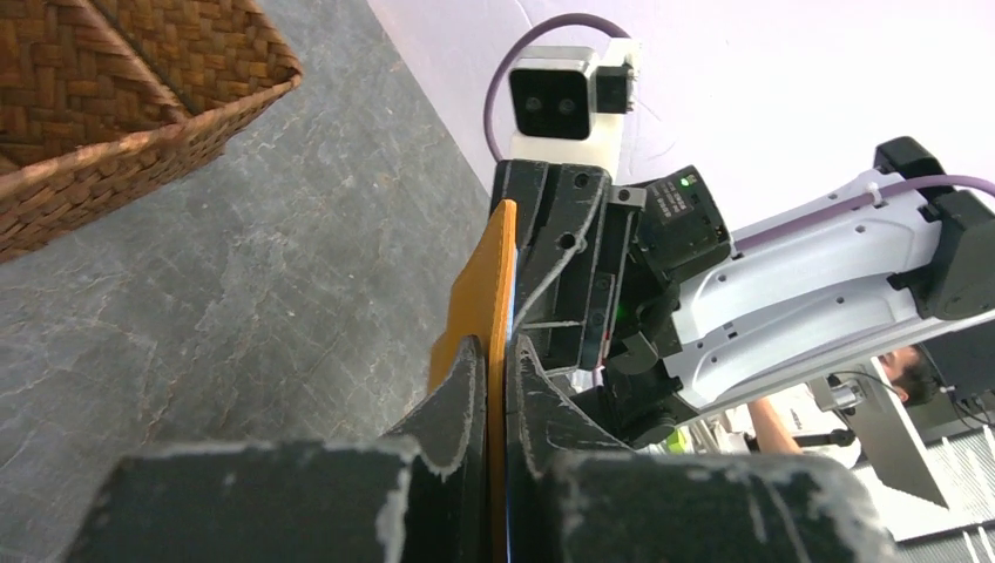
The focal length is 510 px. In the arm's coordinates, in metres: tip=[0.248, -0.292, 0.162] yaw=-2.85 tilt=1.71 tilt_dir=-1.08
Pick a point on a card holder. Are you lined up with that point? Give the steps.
Card holder: pixel (488, 294)
Spot straight below the gripper: (190, 509)
Error right in the picture ≈ -0.014 m, after correcting for the viewing angle (in raw pixels, the point is right of the landing spot)
Error up in the picture ≈ 0.004 m
Picture right, in the arm's axes = (cos(yaw), sin(yaw)) = (cos(-2.85), sin(-2.85)) = (-0.958, -0.287)
Picture up, in the arm's axes = (-sin(yaw), cos(yaw)) = (0.287, -0.958)
Move = error right × picture right + error up × picture up = -0.014 × (-0.958, -0.287) + 0.004 × (0.287, -0.958) = (0.015, 0.000) m
Goal = tip + move = (0.248, -0.292) + (0.015, 0.000) = (0.263, -0.292) m
Distance to move = √(0.015² + 0.000²) = 0.015 m
Lined up (within 0.02 m)? 0.015 < 0.02, so yes
